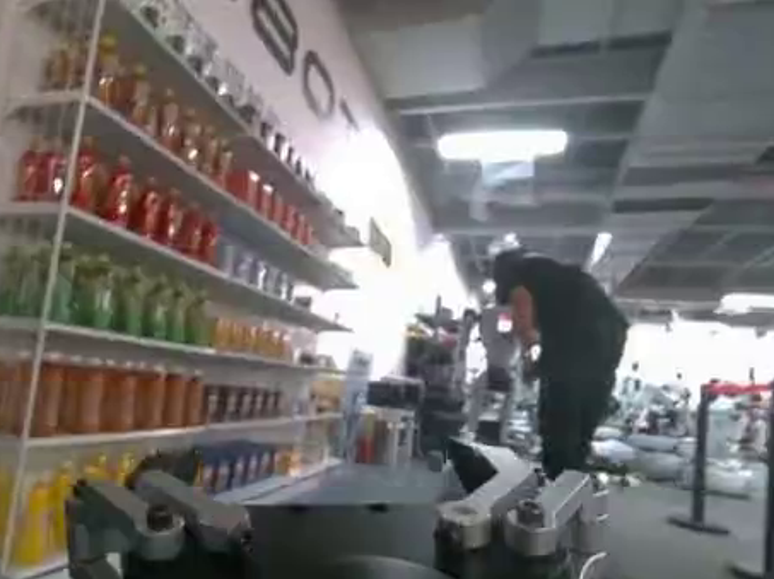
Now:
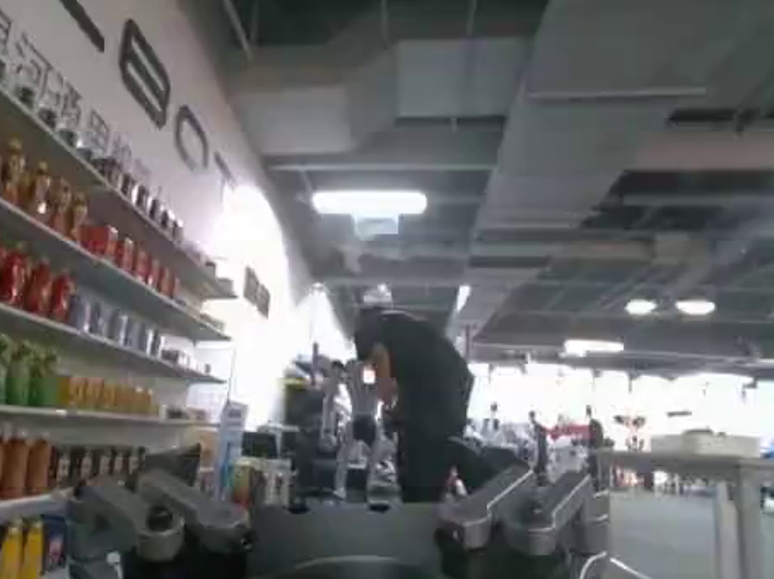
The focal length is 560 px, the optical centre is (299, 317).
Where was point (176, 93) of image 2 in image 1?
[303, 37]
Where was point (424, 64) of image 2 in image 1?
out of view
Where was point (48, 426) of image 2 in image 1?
[201, 364]
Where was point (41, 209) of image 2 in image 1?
[192, 156]
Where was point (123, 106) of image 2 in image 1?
[255, 53]
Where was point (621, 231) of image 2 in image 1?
out of view
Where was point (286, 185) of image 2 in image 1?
[408, 131]
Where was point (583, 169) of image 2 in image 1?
[767, 90]
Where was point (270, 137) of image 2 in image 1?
[396, 79]
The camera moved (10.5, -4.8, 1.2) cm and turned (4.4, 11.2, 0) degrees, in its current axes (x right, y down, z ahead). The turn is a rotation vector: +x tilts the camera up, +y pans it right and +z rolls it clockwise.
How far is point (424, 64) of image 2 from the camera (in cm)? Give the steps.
Same point in image 1: out of view, so can't triangulate
Estimated depth ≈ 316.8 cm
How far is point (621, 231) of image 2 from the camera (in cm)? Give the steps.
Same point in image 1: out of view, so can't triangulate
Estimated depth ≈ 433.5 cm
